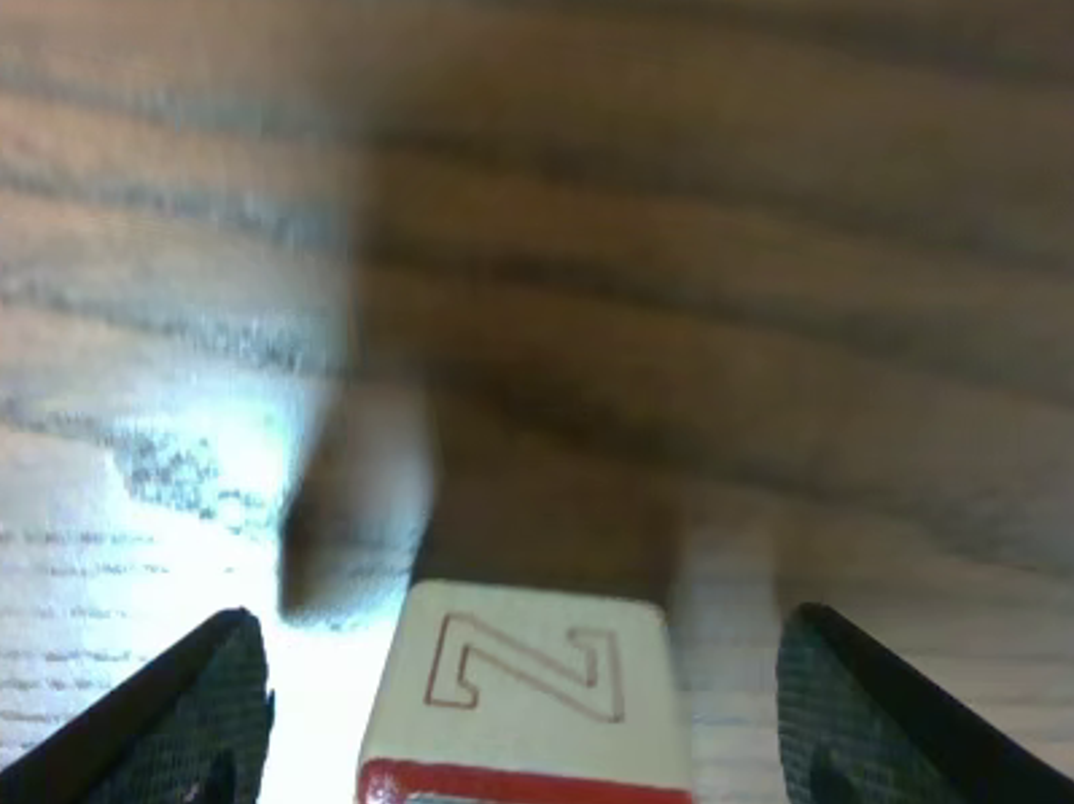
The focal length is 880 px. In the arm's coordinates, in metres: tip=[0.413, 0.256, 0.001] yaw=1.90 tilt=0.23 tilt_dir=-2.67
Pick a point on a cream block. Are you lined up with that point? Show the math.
Cream block: pixel (526, 708)
Spot straight below the gripper: (509, 674)
Gap right in the image ≈ 0.002 m
Gap up in the image ≈ 0.005 m, ignoring height (the point only appears below the landing spot because of the viewpoint)
Image right, in the arm's axes = (cos(yaw), sin(yaw)) = (cos(1.90), sin(1.90)) = (-0.323, 0.946)
Image up, in the arm's axes = (-sin(yaw), cos(yaw)) = (-0.946, -0.323)
Move = gap right × image right + gap up × image up = 0.002 × (-0.323, 0.946) + 0.005 × (-0.946, -0.323) = (-0.005, 0.000) m
New position = tip + move = (0.413, 0.256) + (-0.005, 0.000) = (0.408, 0.256) m
Distance to move = √((-0.005)² + 0.000²) = 0.005 m
Lined up (within 0.02 m)? 0.005 < 0.02, so yes
